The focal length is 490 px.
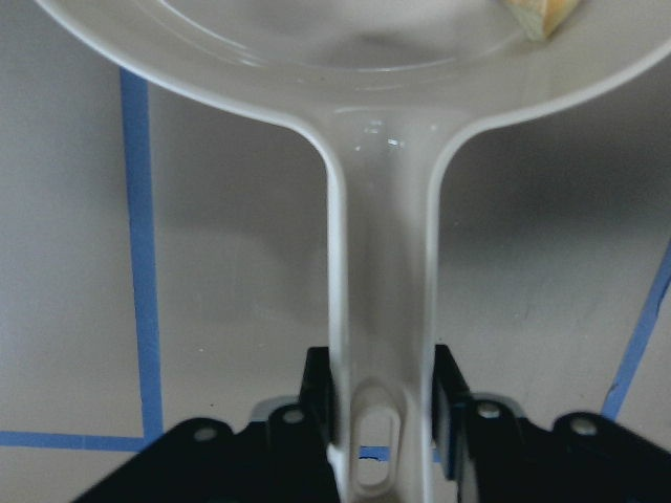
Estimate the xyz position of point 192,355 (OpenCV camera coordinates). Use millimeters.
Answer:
(-71, 50, 230)

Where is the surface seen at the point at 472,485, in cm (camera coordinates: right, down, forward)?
(2.4, 4.4, 9.1)

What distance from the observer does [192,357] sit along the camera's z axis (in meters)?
0.23

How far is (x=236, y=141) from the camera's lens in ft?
0.63

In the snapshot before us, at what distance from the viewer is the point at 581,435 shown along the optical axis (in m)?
0.10

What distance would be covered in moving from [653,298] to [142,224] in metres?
0.24

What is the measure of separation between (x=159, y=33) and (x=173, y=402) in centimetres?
16.9

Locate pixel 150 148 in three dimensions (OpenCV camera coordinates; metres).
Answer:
(-0.076, -0.040, 0.192)

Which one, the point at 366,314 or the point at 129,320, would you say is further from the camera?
the point at 129,320

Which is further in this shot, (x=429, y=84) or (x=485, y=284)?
(x=485, y=284)

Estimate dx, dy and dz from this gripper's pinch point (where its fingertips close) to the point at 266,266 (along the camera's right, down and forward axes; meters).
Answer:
(-0.045, -0.031, 0.056)

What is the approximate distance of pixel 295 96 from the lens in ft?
0.52

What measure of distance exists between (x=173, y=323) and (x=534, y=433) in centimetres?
16.8

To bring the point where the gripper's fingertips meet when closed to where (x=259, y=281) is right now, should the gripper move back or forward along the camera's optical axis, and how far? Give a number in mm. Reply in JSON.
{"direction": "forward", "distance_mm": 58}

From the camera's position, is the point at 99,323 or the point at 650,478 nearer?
the point at 650,478

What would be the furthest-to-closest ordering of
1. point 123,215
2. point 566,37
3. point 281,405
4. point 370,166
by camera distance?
point 123,215 > point 566,37 > point 370,166 > point 281,405

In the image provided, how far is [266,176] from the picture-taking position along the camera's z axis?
20.0cm

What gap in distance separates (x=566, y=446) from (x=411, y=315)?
5.6cm

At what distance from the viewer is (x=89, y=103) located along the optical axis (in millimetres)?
184

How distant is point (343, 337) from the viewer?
0.14m

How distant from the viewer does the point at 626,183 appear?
0.21 meters

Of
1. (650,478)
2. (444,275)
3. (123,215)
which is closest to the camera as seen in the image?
(650,478)

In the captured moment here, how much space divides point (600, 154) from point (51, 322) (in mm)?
250

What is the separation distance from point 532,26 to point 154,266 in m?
0.18

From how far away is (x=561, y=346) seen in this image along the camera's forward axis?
9.54 inches

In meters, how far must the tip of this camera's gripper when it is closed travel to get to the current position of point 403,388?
0.01

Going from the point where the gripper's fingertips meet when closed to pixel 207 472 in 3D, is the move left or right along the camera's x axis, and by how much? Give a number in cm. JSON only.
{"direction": "left", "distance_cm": 3.8}
